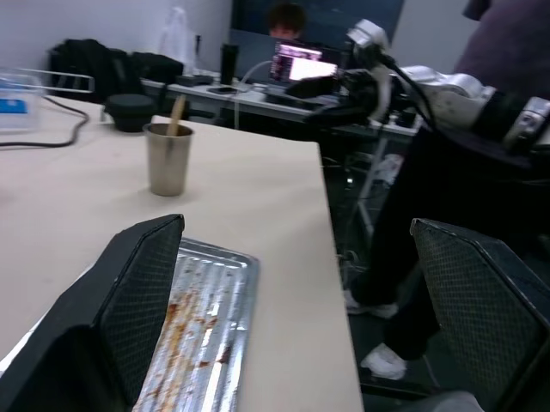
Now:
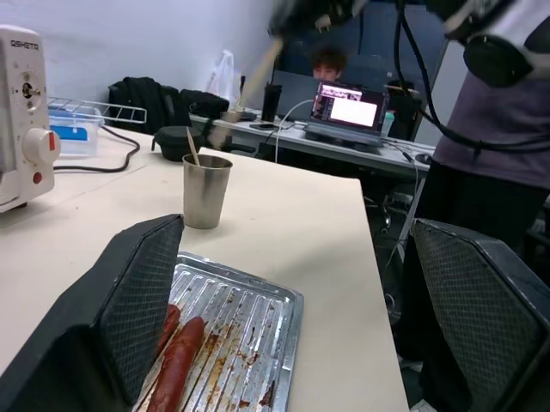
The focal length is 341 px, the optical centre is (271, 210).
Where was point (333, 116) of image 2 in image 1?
[292, 77]
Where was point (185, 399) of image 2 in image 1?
hidden
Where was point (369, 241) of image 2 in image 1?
[325, 207]
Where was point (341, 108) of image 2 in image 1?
[300, 69]
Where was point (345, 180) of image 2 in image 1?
[304, 144]
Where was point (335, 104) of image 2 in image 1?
[294, 64]
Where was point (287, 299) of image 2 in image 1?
[244, 264]
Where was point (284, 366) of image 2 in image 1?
[239, 327]
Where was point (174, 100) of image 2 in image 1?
[125, 65]
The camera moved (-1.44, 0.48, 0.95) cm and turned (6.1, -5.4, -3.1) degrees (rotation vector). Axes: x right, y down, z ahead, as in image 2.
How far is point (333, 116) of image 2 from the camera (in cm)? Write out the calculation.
Match in image 1: (292, 77)
Lens distortion: small
Corrected for the turn = (292, 77) rotated by (-6.1, 5.4, 3.1) degrees = (329, 118)
Shift in x = 329 - 333 = -4 px, too small to triangulate
Depth by eye ≈ 155.0 cm
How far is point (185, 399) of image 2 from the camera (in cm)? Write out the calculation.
Match in image 1: hidden, so can't triangulate
Depth by eye ≈ 20.9 cm
